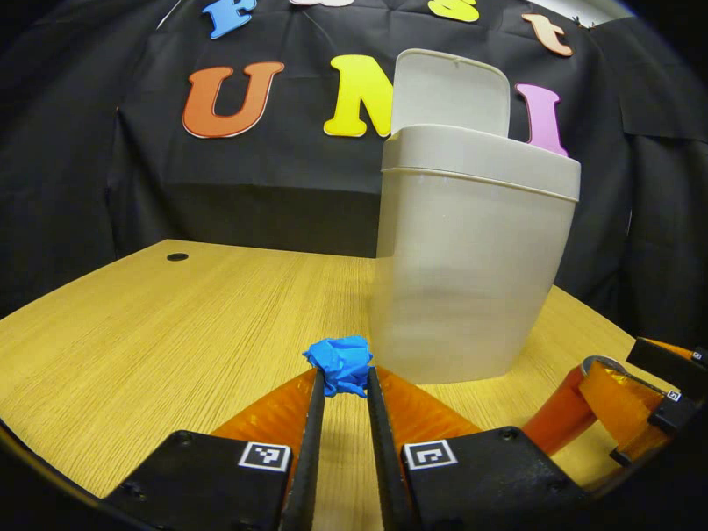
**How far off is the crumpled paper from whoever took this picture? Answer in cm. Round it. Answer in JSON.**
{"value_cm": 14}

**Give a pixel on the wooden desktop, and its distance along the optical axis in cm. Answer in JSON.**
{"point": [158, 347], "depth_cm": 26}

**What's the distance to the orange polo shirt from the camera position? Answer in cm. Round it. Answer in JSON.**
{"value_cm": null}

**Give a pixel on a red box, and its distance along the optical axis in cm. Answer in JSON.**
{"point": null, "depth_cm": null}

